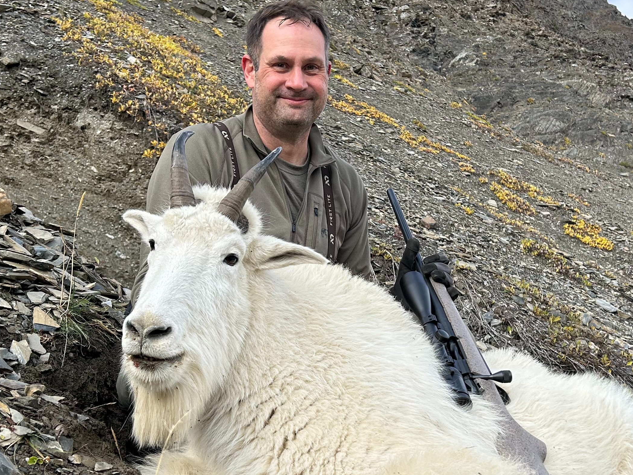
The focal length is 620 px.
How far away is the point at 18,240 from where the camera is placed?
5749mm

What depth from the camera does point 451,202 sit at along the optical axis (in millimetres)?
13061

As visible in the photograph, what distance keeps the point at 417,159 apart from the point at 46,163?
435 inches

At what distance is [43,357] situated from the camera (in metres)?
4.50

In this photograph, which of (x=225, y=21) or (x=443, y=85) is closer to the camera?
(x=225, y=21)

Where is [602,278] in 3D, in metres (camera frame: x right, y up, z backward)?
(5.84, -0.84, -12.33)

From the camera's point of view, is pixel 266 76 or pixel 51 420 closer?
pixel 51 420

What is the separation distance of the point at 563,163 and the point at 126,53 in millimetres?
23139

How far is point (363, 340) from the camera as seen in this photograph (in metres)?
4.26

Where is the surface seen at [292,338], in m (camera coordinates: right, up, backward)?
(-0.16, -0.69, -4.17)

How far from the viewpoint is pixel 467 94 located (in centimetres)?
3749

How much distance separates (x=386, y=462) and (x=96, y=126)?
6.52 metres

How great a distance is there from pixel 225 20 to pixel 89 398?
2553 centimetres

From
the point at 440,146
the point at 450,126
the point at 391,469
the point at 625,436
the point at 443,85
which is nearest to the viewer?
the point at 391,469

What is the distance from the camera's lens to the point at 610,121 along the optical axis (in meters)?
35.8

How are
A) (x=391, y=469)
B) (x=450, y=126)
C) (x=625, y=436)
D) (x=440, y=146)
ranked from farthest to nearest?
1. (x=450, y=126)
2. (x=440, y=146)
3. (x=625, y=436)
4. (x=391, y=469)

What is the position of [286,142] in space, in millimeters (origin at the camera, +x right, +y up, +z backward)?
(-261, 839, -5538)

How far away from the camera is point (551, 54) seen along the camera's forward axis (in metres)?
41.2

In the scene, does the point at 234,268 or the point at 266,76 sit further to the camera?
the point at 266,76

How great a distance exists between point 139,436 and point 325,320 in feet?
4.74

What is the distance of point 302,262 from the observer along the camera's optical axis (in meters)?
4.22

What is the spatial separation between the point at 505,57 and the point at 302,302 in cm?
4005

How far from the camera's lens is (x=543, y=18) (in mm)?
52934
